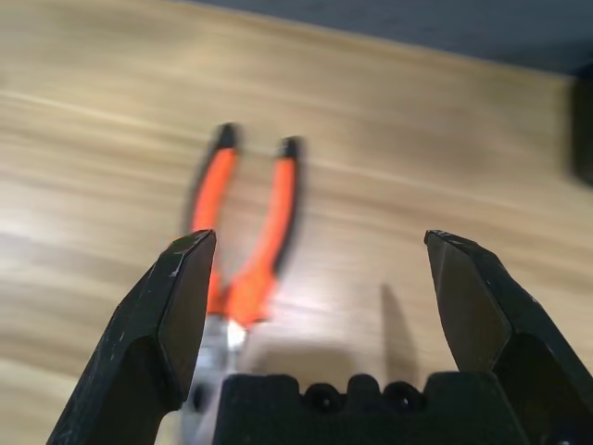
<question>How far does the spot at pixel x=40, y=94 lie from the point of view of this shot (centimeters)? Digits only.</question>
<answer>21.7</answer>
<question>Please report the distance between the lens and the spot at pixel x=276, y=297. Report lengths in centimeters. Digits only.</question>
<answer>17.6</answer>
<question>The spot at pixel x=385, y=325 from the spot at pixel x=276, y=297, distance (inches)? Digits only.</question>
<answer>2.1</answer>
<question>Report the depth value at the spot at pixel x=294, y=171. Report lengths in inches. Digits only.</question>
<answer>7.7</answer>
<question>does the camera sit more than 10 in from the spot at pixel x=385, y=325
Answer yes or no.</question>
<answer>no</answer>
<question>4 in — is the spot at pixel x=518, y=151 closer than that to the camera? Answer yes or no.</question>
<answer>no</answer>
